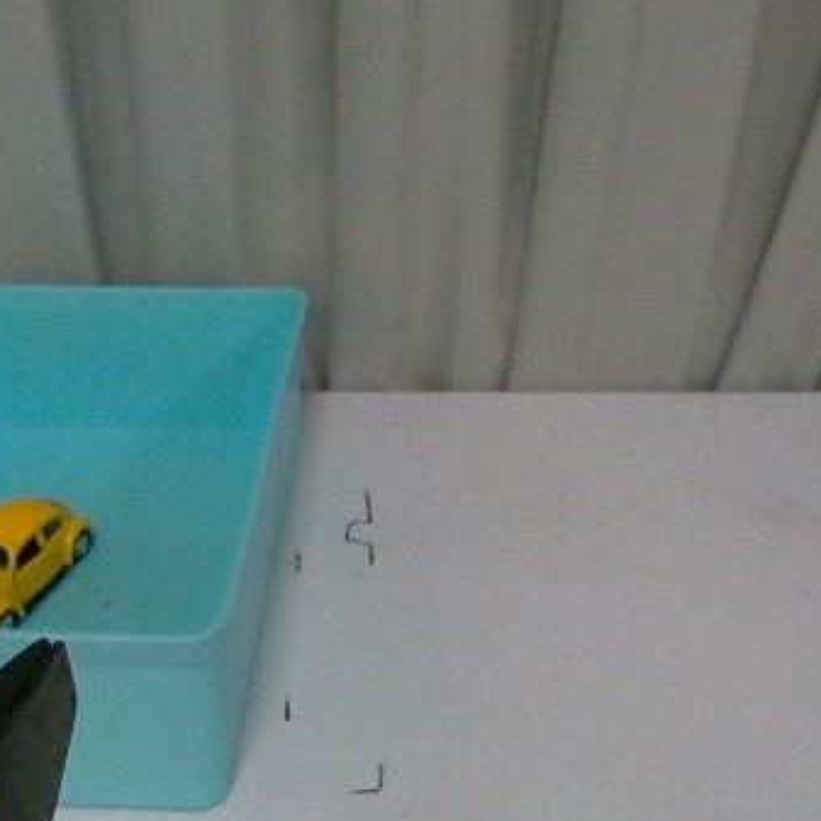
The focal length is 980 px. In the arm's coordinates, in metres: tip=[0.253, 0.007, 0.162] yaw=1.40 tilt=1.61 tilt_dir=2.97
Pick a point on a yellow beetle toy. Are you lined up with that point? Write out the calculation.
Yellow beetle toy: pixel (6, 559)
Going straight down, the gripper lands: below the picture
Gap right in the picture ~ -0.168 m
Gap up in the picture ~ 0.293 m
Picture right, in the arm's axes = (cos(yaw), sin(yaw)) = (cos(1.40), sin(1.40)) = (0.170, 0.985)
Picture up, in the arm's axes = (-sin(yaw), cos(yaw)) = (-0.985, 0.170)
Move = gap right * picture right + gap up * picture up = -0.168 * (0.170, 0.985) + 0.293 * (-0.985, 0.170) = (-0.317, -0.116) m
Target = tip + move = (0.253, 0.007) + (-0.317, -0.116) = (-0.064, -0.109) m
Length of the move = sqrt((-0.317)**2 + (-0.116)**2) = 0.338 m
Lined up (within 0.02 m)? 0.338 >= 0.02, so no
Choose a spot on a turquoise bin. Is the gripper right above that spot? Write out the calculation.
Turquoise bin: pixel (181, 688)
Going straight down, the gripper lands: below the picture
Gap right in the picture ~ -0.067 m
Gap up in the picture ~ 0.178 m
Picture right, in the arm's axes = (cos(yaw), sin(yaw)) = (cos(1.40), sin(1.40)) = (0.170, 0.985)
Picture up, in the arm's axes = (-sin(yaw), cos(yaw)) = (-0.985, 0.170)
Move = gap right * picture right + gap up * picture up = -0.067 * (0.170, 0.985) + 0.178 * (-0.985, 0.170) = (-0.187, -0.036) m
Target = tip + move = (0.253, 0.007) + (-0.187, -0.036) = (0.066, -0.029) m
Length of the move = sqrt((-0.187)**2 + (-0.036)**2) = 0.190 m
Lined up (within 0.02 m)? 0.190 >= 0.02, so no
